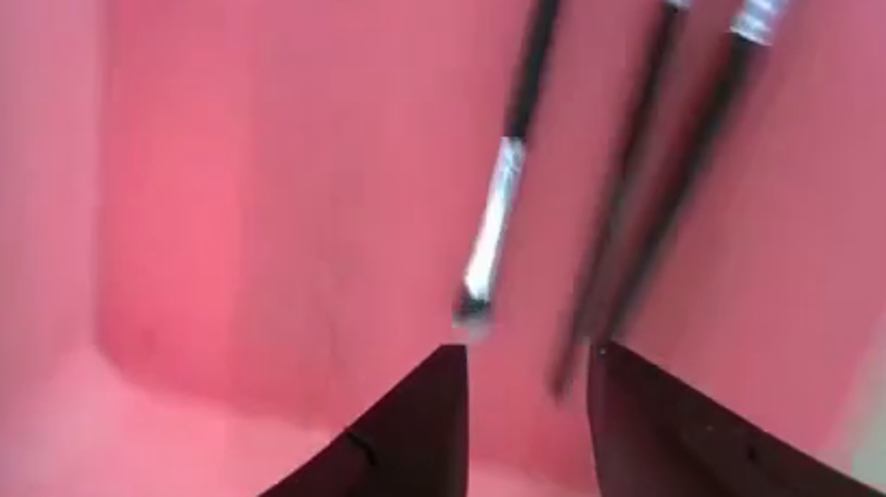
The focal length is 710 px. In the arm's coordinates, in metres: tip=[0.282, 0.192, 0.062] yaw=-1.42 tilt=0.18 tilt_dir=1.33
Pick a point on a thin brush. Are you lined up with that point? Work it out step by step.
Thin brush: pixel (481, 272)
Where the gripper would land: (562, 252)
Offset right in the image: about -0.021 m
Offset up in the image: about -0.006 m
Image right, in the arm's axes = (cos(yaw), sin(yaw)) = (cos(-1.42), sin(-1.42)) = (0.150, -0.989)
Image up, in the arm's axes = (-sin(yaw), cos(yaw)) = (0.989, 0.150)
Move = offset right * image right + offset up * image up = -0.021 * (0.150, -0.989) + (-0.006) * (0.989, 0.150) = (-0.009, 0.020) m
Target = tip + move = (0.282, 0.192) + (-0.009, 0.020) = (0.273, 0.212) m
Length of the move = sqrt((-0.009)^2 + 0.020^2) = 0.022 m
Lined up (within 0.02 m)? 0.022 >= 0.02, so no
